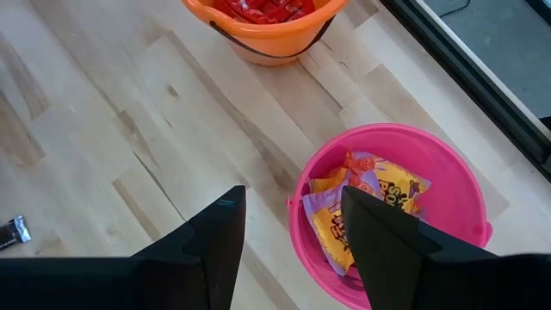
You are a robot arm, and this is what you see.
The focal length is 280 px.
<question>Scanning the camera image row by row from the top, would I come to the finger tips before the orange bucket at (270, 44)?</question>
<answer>no</answer>
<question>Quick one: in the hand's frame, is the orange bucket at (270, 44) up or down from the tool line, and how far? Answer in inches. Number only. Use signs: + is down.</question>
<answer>-2.3</answer>
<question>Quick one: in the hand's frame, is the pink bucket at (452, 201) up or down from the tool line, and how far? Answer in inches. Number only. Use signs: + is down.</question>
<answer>2.6</answer>
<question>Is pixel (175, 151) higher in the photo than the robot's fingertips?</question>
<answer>yes</answer>
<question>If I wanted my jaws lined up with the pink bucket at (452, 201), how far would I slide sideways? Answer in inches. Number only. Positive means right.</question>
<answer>5.5</answer>
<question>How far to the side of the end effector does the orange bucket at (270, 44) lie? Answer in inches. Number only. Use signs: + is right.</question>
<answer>-0.5</answer>
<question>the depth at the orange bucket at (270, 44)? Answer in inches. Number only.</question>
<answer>8.9</answer>
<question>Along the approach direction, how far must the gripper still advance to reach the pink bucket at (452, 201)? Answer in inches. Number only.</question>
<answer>4.4</answer>
